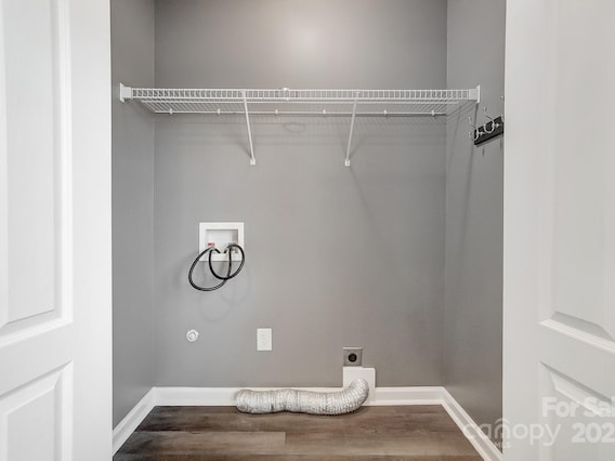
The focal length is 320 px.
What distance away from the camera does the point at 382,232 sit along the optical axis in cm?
195

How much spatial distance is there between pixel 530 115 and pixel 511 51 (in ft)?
0.68

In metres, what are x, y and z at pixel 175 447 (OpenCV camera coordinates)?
(-0.64, 1.06, 1.56)

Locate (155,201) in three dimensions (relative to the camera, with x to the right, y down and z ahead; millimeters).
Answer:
(-920, -174, 1931)

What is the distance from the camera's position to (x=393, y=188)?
1.95 m

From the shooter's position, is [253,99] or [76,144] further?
[253,99]

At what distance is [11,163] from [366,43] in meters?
1.88

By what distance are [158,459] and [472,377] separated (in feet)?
5.15

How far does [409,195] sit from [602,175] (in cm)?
137

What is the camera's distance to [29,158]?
2.22 ft

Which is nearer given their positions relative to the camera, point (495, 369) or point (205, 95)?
point (495, 369)

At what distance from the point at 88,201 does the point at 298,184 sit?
1.25 m

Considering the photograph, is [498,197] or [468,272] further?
[468,272]

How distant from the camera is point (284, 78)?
1916mm

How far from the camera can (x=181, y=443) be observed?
1583 mm

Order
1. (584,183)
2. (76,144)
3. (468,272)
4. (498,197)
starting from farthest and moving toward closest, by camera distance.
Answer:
(468,272)
(498,197)
(76,144)
(584,183)

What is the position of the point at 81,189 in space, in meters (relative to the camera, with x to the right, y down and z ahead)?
(-0.57, -0.10, 0.81)

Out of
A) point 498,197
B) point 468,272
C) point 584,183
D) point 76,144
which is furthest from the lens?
point 468,272

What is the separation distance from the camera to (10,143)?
63 cm

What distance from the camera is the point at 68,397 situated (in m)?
0.78

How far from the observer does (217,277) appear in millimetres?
1829

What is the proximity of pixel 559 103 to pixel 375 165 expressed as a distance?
1.27 m

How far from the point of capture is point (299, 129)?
6.33 feet
